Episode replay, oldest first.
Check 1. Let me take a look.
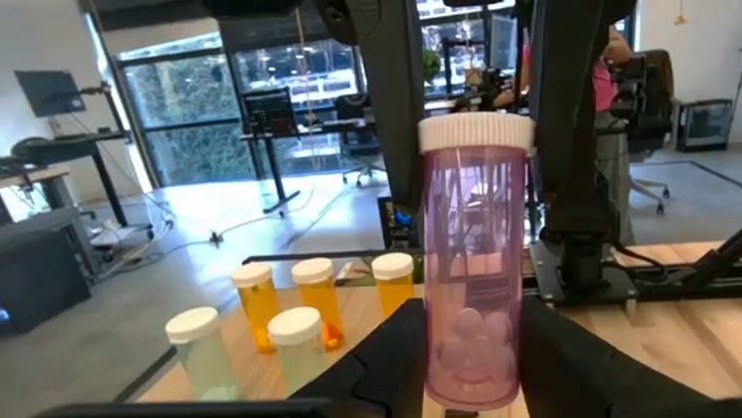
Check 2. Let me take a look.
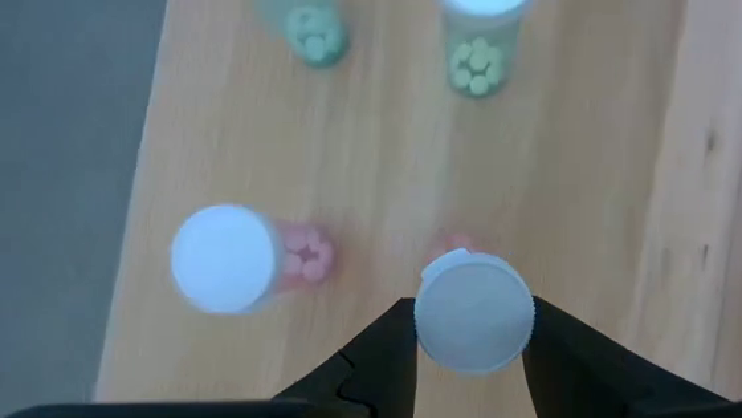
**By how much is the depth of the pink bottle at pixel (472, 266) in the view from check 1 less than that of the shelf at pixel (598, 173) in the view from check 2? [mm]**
68

